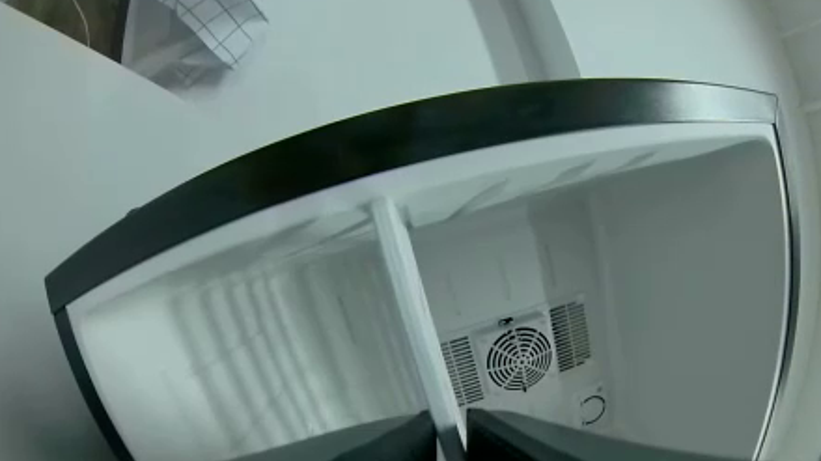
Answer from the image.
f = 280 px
What depth does the camera see the fan grille at?
1: 1538 millimetres
2: 152 millimetres
3: 711 millimetres
4: 328 millimetres
=> 4
Planning a pinch grasp: is the fan grille narrower than the 62 millimetres finger gap?
1: Yes
2: No
=> 2
